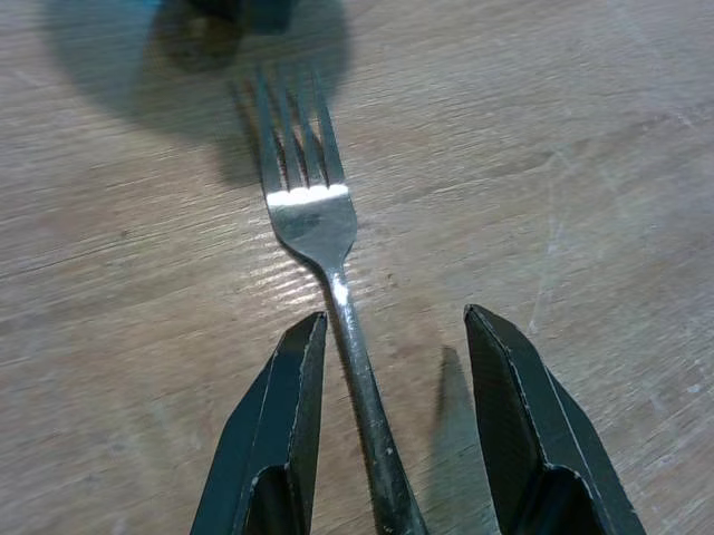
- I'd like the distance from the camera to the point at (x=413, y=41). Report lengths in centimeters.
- It's about 16 centimeters away.
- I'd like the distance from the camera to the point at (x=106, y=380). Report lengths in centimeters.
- It's about 10 centimeters away.
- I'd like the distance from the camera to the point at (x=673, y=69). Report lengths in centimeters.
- It's about 19 centimeters away.
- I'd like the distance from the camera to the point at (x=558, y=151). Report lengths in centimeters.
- It's about 16 centimeters away.
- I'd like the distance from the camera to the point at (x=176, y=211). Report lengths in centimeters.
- It's about 12 centimeters away.
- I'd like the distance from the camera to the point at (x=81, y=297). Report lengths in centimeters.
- It's about 11 centimeters away.
